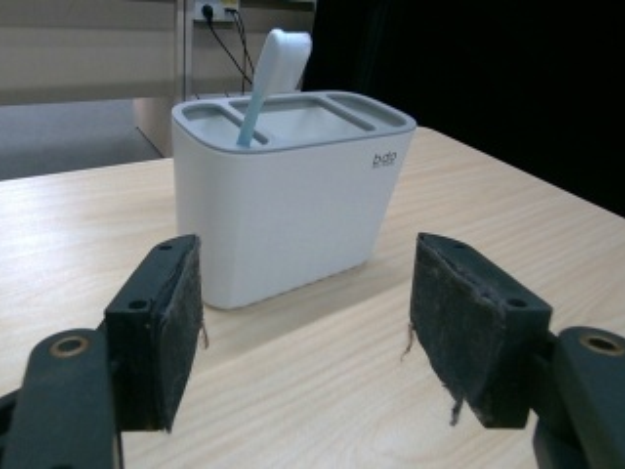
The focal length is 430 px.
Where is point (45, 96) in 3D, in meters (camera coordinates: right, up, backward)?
(-0.876, 0.454, -1.317)

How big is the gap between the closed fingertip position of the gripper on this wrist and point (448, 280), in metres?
0.038

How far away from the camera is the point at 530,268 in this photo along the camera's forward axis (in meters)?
0.375

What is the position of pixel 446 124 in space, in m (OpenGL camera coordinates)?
(0.402, 0.334, -1.322)

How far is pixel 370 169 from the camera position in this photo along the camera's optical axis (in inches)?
10.36

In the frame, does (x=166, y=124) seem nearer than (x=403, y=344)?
No

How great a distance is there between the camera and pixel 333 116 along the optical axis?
0.292 metres

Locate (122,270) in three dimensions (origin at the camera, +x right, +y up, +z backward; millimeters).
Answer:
(-130, -25, -279)

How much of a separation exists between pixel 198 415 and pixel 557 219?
1.360 feet

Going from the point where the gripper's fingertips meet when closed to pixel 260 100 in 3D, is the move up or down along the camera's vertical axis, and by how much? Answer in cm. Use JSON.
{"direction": "up", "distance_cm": 6.7}

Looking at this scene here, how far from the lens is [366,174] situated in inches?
10.42

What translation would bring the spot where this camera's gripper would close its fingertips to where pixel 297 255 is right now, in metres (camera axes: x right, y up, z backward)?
(-0.009, -0.005, -0.156)

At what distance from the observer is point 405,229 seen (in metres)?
0.393

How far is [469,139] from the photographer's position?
1280 mm

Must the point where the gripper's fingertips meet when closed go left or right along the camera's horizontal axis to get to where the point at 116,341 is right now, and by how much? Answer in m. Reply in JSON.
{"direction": "left", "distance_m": 0.032}

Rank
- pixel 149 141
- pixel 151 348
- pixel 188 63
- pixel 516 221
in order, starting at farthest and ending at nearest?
pixel 149 141
pixel 188 63
pixel 516 221
pixel 151 348

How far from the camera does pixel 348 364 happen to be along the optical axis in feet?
0.822

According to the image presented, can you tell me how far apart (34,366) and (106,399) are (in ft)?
0.050

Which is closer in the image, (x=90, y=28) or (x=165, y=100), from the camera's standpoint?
(x=90, y=28)

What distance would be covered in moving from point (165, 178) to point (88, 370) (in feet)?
1.175

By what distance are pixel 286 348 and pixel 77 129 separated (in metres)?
2.105

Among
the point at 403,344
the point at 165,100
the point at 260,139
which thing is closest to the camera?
the point at 260,139

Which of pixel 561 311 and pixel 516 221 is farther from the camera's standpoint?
pixel 516 221

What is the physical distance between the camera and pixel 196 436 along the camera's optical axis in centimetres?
19.5

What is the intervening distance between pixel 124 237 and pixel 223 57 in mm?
1467

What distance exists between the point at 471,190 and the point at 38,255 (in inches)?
16.84

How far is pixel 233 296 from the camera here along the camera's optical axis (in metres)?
0.255
